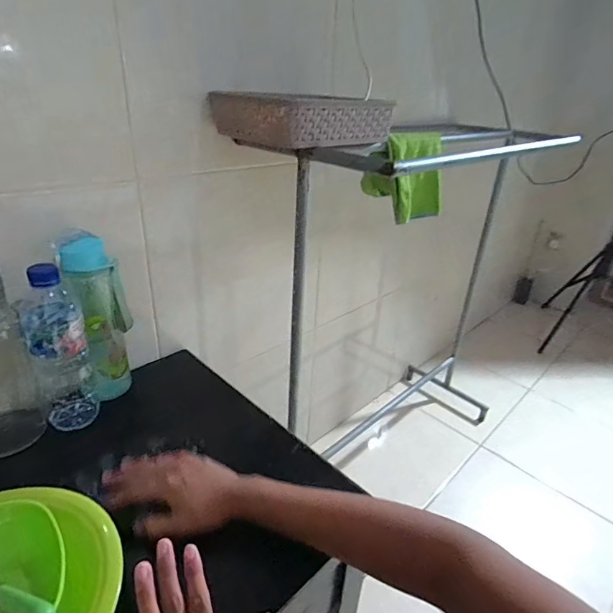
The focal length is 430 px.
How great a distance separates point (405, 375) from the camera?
1583 millimetres

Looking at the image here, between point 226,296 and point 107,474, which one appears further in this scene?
point 226,296

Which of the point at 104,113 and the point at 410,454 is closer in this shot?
the point at 104,113

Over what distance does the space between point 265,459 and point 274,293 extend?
394 mm

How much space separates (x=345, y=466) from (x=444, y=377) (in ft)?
1.518

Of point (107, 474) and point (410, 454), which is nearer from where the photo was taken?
point (107, 474)

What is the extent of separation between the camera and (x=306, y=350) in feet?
3.602

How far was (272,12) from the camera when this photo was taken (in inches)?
28.99

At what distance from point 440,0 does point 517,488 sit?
4.364 feet

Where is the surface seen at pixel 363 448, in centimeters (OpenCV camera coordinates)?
(18.3, 45.8, 136.7)

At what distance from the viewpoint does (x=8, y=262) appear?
0.515 meters

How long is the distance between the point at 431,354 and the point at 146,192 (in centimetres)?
116.9

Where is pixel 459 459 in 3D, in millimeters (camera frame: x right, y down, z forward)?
(472, 470, 1311)

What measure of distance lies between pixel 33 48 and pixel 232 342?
0.570 metres

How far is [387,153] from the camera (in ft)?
2.336

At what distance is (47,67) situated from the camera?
491 mm

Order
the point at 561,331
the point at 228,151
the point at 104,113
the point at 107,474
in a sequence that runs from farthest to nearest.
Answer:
the point at 561,331 > the point at 228,151 > the point at 104,113 > the point at 107,474

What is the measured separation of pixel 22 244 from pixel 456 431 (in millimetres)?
1253

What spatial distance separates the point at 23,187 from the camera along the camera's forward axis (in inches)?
20.20

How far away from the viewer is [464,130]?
3.819 feet

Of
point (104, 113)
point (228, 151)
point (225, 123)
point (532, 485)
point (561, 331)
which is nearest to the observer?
point (104, 113)

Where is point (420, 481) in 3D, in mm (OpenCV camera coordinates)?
(353, 543, 1323)

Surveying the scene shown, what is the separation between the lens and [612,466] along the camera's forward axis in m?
1.466
